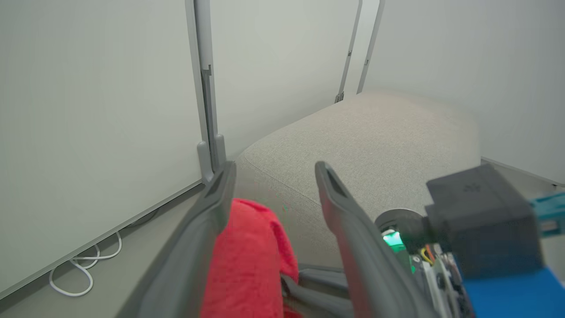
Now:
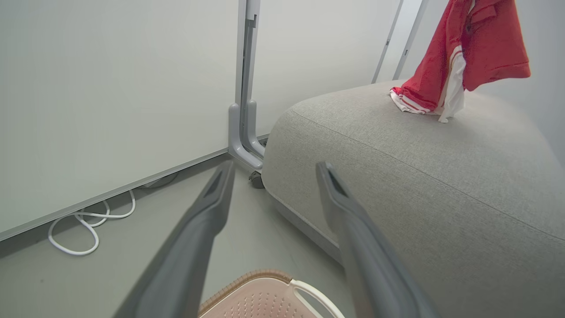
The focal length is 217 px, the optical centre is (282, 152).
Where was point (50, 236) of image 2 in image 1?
[51, 282]
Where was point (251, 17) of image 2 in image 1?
[206, 67]
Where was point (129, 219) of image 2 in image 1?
[116, 258]
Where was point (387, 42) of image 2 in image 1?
[349, 53]
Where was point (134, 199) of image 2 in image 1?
[120, 239]
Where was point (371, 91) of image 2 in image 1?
[317, 124]
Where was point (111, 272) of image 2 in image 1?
[105, 308]
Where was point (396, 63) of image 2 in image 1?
[360, 73]
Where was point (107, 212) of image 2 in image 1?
[97, 254]
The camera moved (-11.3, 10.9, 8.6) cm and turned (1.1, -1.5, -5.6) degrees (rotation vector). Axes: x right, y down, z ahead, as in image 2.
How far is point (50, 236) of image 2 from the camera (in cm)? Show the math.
In image 1: (51, 282)
Lens distortion: too large to triangulate
Estimated depth: about 48.9 cm
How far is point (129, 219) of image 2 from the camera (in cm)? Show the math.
In image 1: (116, 258)
Lens distortion: too large to triangulate
Estimated depth: about 57.3 cm
